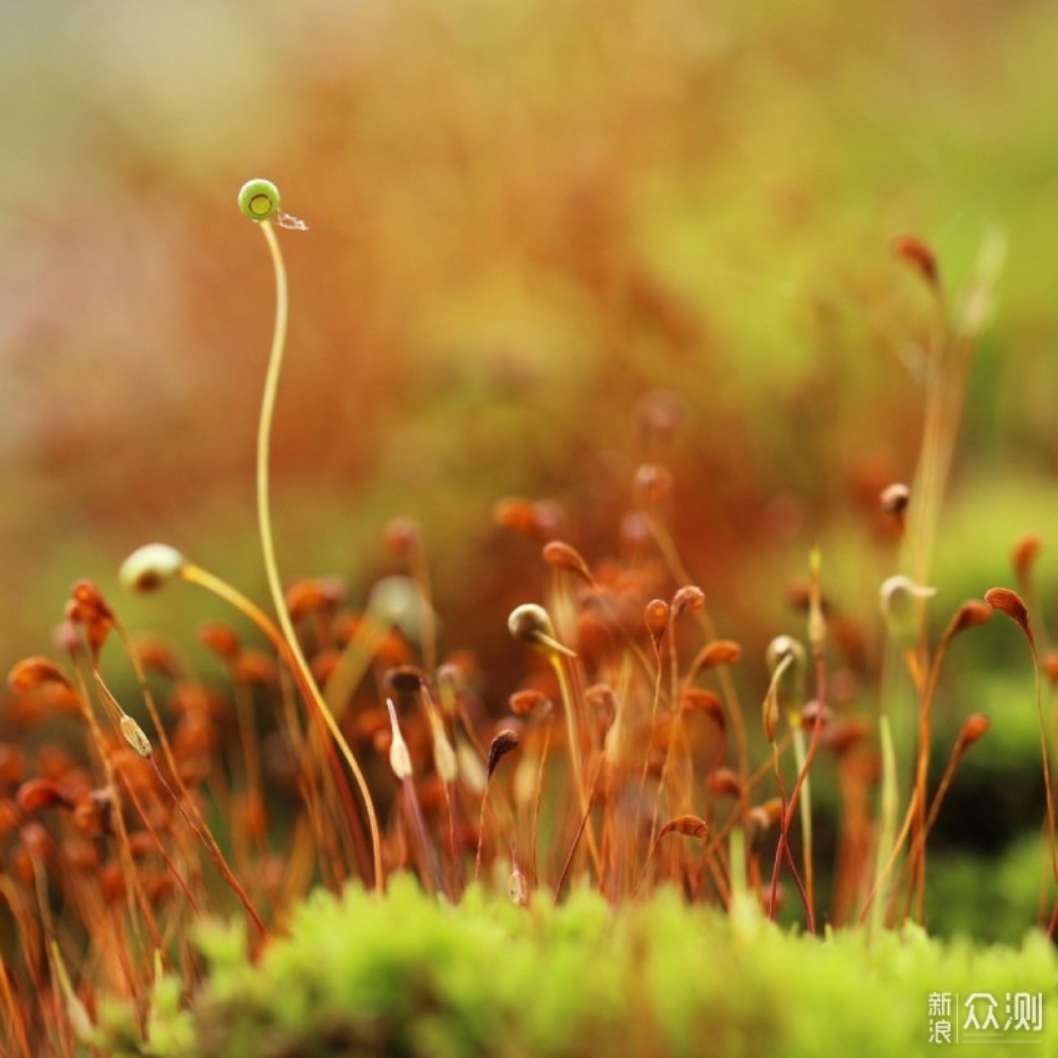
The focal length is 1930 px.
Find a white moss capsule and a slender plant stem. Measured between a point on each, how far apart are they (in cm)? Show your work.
White moss capsule: at (150, 567), depth ≈ 6.9 cm
Slender plant stem: at (269, 556), depth ≈ 7.5 cm
Offset across the image ≈ 0.3 cm
Depth offset = 7.5 − 6.9 = 0.6 cm
Total distance = √(offset across the image² + depth offset²) = √(0.3² + 0.6²) = 0.7 cm
